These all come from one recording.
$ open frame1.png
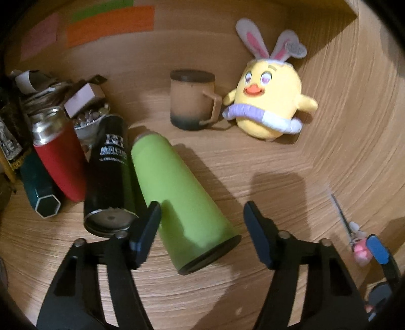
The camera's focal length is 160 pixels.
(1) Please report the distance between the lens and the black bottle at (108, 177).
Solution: about 13.9 centimeters
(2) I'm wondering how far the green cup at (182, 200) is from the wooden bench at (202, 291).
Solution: about 9.9 centimeters
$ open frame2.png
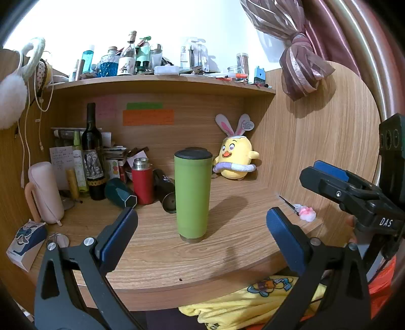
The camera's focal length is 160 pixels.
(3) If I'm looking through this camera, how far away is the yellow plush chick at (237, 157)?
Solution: about 57.6 centimeters
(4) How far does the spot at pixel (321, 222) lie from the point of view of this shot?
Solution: about 31.7 centimeters
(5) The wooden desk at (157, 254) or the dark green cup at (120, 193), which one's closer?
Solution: the wooden desk
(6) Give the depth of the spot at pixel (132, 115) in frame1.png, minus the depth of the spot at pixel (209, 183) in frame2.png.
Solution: 7.1 centimeters
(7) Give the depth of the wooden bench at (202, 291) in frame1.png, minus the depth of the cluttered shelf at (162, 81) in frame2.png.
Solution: -25.1 centimeters
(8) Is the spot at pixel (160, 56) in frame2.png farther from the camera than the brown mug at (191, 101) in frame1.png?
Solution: yes
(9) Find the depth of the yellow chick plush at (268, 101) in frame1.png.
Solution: about 24.6 centimeters
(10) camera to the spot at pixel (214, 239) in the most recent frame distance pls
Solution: about 30.5 centimeters
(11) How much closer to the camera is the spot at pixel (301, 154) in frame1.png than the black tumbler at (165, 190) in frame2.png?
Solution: 8.1 centimeters
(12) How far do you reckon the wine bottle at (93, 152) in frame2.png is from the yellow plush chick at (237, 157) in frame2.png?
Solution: about 49.0 centimeters
